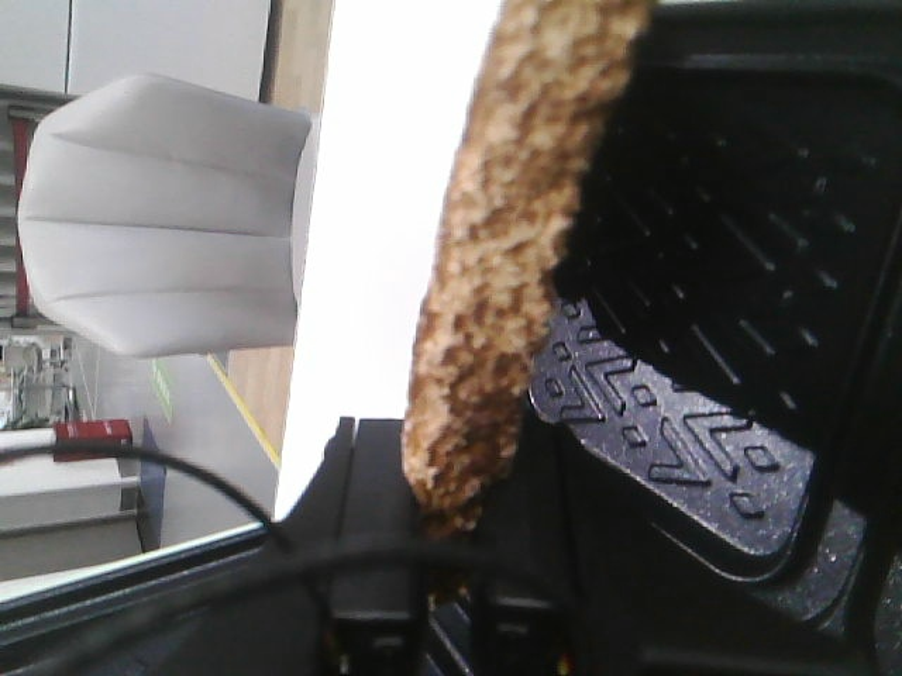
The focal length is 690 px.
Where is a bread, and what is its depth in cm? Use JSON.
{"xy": [555, 66], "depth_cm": 7.4}
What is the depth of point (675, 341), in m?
0.168
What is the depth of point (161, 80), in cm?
114.7
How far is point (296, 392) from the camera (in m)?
0.517
